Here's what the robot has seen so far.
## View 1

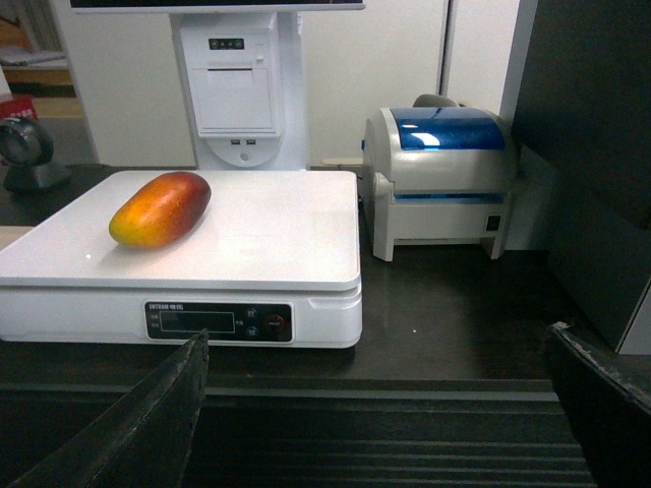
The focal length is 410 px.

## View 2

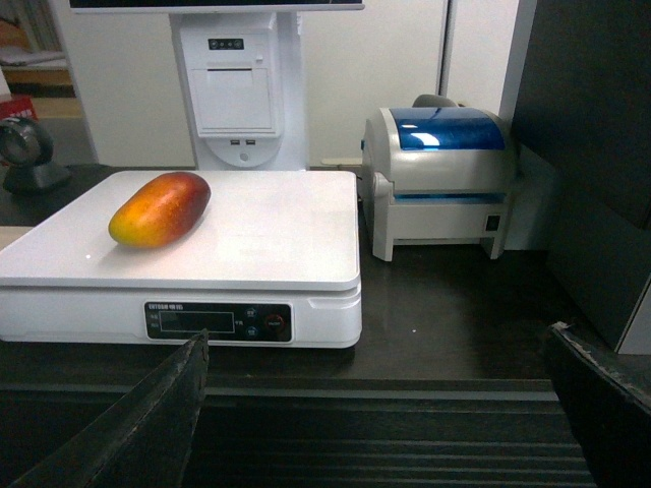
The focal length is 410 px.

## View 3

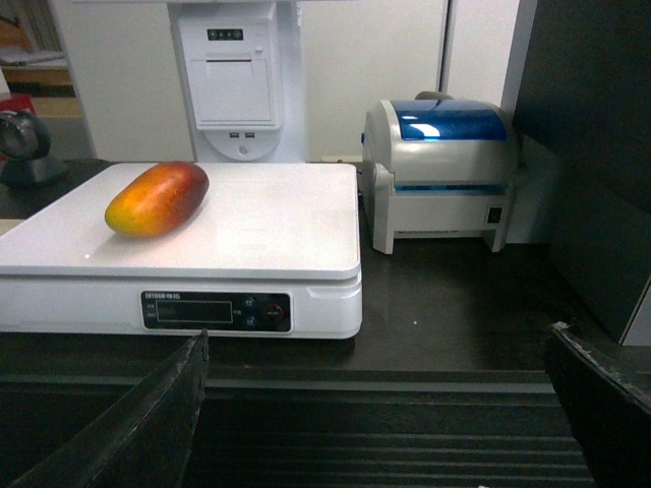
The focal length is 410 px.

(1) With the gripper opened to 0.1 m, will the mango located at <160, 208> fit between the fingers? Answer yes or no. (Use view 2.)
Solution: Yes
